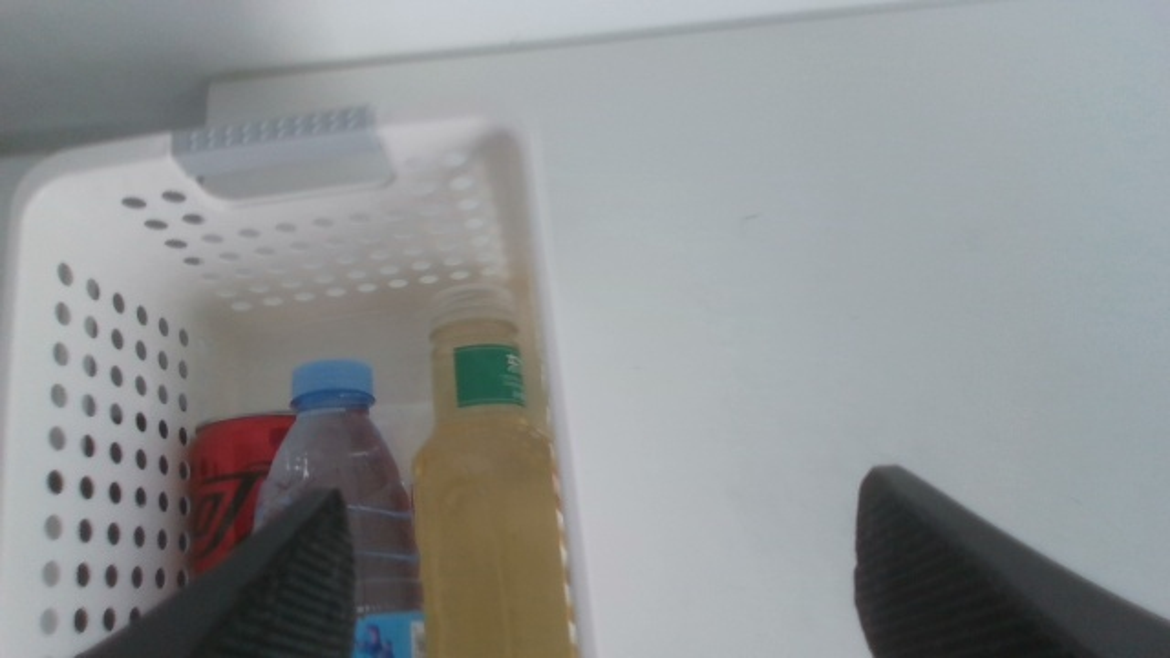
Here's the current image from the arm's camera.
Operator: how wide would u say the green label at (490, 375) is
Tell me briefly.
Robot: Close to 0.027 meters.
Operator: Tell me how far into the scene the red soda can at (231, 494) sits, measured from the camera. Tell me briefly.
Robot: Depth: 0.339 meters.
